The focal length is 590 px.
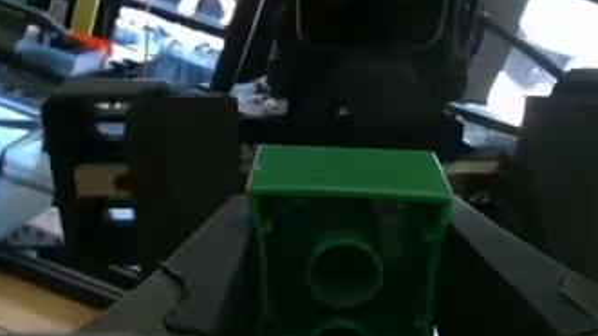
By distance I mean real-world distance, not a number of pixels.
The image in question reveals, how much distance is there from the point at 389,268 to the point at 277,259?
0.057 ft

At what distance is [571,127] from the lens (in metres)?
0.17

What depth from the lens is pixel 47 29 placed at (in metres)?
1.96

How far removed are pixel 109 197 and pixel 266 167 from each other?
0.357 ft

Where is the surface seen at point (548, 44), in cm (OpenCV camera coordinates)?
(141.2, -70.5, 328.4)

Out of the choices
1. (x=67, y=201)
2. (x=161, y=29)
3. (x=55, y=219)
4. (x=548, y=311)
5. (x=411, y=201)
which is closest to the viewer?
(x=548, y=311)

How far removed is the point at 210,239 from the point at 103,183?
0.11 m

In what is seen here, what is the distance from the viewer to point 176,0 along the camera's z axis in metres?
3.36

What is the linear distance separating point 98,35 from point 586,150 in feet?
8.07

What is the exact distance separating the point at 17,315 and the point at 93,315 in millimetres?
76

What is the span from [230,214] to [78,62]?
2041mm

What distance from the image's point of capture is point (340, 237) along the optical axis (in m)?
0.09

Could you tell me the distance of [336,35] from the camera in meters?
0.19

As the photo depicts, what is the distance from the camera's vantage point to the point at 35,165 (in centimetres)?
299.3

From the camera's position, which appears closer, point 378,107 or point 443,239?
point 443,239

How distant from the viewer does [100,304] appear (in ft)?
2.12

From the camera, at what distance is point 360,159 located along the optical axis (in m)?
0.10

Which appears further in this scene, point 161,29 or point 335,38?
point 161,29

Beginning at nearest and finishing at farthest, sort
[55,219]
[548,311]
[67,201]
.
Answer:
[548,311]
[67,201]
[55,219]

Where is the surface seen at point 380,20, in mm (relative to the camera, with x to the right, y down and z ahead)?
(26, -47, 184)

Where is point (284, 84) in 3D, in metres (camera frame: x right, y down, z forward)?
(-0.005, -0.029, 0.198)

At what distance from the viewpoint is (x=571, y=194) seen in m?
0.17
